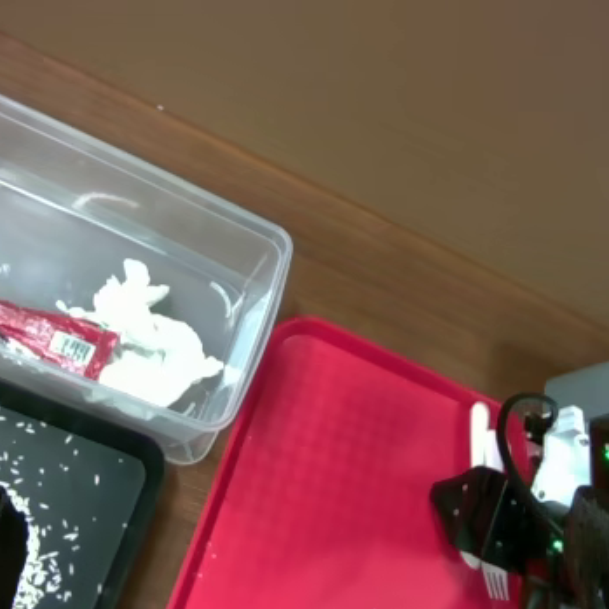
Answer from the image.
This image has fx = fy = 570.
how far is the hand from the red wrapper at the finger tips
A rough figure will do. 39 centimetres
